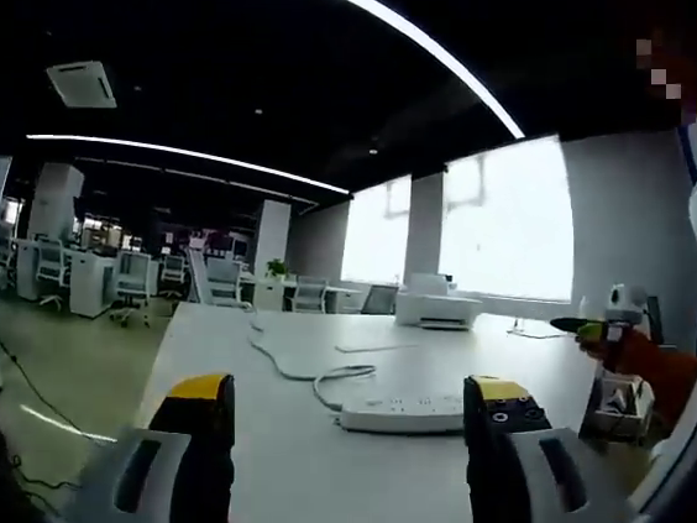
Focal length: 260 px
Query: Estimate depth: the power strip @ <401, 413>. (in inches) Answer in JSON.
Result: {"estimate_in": 11.0}
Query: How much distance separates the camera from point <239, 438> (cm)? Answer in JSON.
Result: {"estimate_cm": 22.1}
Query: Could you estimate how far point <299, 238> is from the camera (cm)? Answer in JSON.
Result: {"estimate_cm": 678.0}
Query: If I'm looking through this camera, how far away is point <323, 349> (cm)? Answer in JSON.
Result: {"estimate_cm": 66.7}
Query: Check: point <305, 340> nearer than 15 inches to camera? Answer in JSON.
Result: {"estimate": false}
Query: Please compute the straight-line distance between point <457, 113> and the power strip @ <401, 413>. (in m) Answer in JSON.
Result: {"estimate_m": 3.063}
